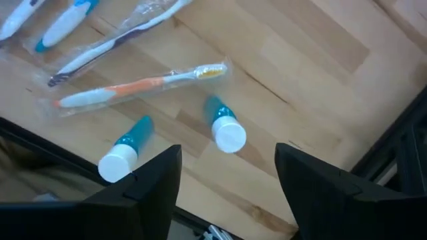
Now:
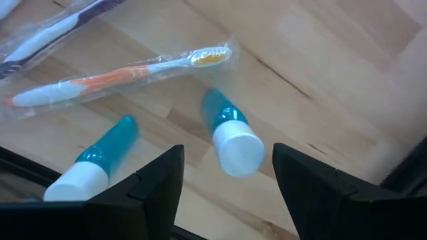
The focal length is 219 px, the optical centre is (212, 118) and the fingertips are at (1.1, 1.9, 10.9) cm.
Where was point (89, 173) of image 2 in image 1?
[127, 151]
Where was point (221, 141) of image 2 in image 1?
[218, 130]
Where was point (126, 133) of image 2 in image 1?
[145, 128]
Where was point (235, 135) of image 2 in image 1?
[225, 124]
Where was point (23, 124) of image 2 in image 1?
[65, 121]
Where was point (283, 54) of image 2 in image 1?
[267, 70]
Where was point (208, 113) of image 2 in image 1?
[208, 114]
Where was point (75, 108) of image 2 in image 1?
[105, 109]
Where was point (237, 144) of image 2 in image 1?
[227, 131]
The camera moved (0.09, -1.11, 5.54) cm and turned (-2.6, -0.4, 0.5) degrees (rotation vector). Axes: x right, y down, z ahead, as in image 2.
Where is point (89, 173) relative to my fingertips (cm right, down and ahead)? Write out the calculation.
In image 1: (127, 151)
Lens distortion: small
Without the rotation = (127, 151) rotated by (2.6, 0.4, -0.5) degrees = (129, 142)
Disparity in x = 129 - 89 = 40 px
Pixels from centre = 129 - 212 = -83 px
Depth = (focal length * move right - pixels from centre * move ahead) / disparity = (219 * 0.09 - (-83) * 5.54) / 40 = (19.71 - (-459.82)) / 40 = 479.53 / 40 = 12.0 cm
Right of the camera = (x - centre x) * depth / focal length = (89 - 212) * 12.0 / 219 = -6.7 cm
Down from the camera = (y - centre y) * depth / focal length = (173 - 118) * 12.0 / 219 = 3.0 cm
From the fingertips = (right, down, depth) - fingertips = (-6.7, 3.0, 12.0) - (1.1, 1.9, 10.9) = (-7.8, 1.1, 1.1) cm
Between the fingers? no
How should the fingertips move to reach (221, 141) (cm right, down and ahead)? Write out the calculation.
In image 1: (218, 130)
Lens distortion: small
Without the rotation = (218, 130) rotated by (2.6, 0.4, -0.5) degrees = (220, 120)
Disparity in y = 120 - 141 = -21 px
Pixels from centre = 120 - 118 = 2 px
Depth = (focal length * move down - pixels from centre * move ahead) / disparity = (219 * (-1.11) - 2 * 5.54) / (-21) = (-243.09 - 11.08) / (-21) = -254.17 / (-21) = 12.1 cm
Right of the camera = (x - centre x) * depth / focal length = (221 - 212) * 12.1 / 219 = 0.5 cm
Down from the camera = (y - centre y) * depth / focal length = (141 - 118) * 12.1 / 219 = 1.3 cm
From the fingertips = (right, down, depth) - fingertips = (0.5, 1.3, 12.1) - (1.1, 1.9, 10.9) = (-0.6, -0.6, 1.2) cm
Between the fingers? maybe
